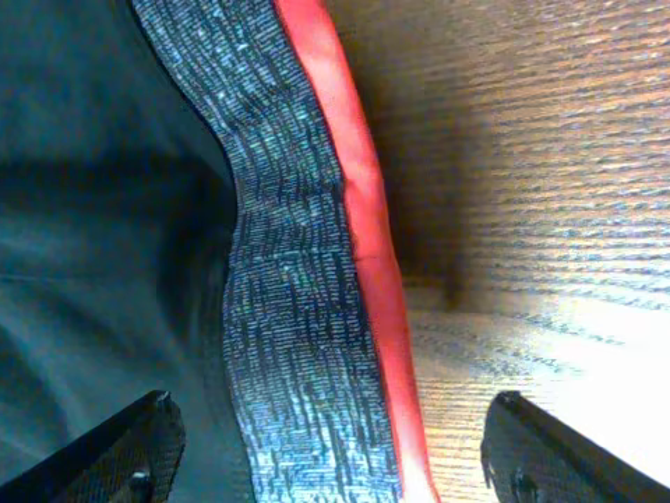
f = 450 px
(1) What's the camera's distance to pixel [179, 274]? Tell me briefly.
Solution: About 140 millimeters from the camera.
(2) What's the camera's distance to pixel [489, 187]? Tell me briefly.
Solution: About 116 millimeters from the camera.
(3) What's the camera's distance to pixel [510, 280]? Tell me briefly.
Solution: About 118 millimeters from the camera.
(4) What's the camera's distance to pixel [251, 80]? Tell me briefly.
Solution: About 108 millimeters from the camera.
(5) What's the camera's distance to pixel [268, 125]? Tell me briefly.
Solution: About 111 millimeters from the camera.
(6) What's the camera's distance to pixel [451, 164]? Tell me briefly.
Solution: About 118 millimeters from the camera.
